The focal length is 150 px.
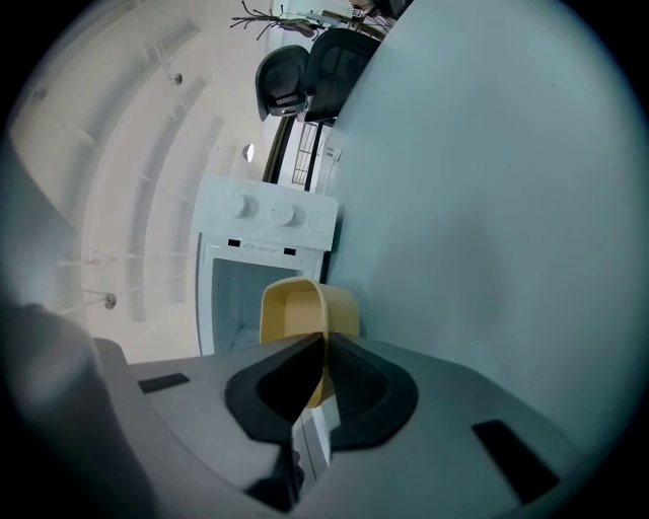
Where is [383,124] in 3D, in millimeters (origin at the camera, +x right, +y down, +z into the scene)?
(86, -204, 178)

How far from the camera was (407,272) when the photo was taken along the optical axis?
12.4 centimetres

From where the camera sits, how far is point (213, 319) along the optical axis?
25.7 cm

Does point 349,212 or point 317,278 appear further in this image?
point 317,278

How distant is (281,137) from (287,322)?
93.9 cm

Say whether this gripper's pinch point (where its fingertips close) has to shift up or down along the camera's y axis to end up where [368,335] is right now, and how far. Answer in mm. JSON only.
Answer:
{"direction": "down", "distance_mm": 34}

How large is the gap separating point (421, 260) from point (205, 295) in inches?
13.45

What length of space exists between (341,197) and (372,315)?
0.244m

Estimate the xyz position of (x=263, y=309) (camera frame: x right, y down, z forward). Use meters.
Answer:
(-0.098, 0.078, 0.219)

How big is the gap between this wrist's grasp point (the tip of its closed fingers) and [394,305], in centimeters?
7.5

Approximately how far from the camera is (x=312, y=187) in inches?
31.97

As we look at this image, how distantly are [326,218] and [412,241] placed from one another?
0.166 metres

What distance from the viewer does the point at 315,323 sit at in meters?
0.187

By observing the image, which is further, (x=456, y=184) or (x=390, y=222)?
(x=390, y=222)

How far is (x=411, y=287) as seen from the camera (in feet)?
0.385

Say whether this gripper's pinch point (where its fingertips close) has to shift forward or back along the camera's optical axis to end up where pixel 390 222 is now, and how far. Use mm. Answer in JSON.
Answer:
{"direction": "forward", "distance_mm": 48}

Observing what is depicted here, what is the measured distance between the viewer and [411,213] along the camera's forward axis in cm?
12.7

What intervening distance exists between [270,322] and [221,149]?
18.931 ft

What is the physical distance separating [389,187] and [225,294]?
49.5cm

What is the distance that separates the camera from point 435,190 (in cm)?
10.1

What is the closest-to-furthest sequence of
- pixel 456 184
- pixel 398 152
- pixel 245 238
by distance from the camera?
pixel 456 184
pixel 398 152
pixel 245 238

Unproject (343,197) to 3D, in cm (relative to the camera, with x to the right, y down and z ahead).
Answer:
(3.3, -12.7, 29.8)

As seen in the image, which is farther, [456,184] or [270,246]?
[270,246]

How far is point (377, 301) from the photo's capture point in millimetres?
158

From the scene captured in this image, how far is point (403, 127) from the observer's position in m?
0.138

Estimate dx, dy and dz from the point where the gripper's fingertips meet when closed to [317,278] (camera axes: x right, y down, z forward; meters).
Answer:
(-0.011, -0.015, 0.196)

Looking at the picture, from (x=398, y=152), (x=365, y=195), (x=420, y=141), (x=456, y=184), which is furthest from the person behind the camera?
(x=365, y=195)
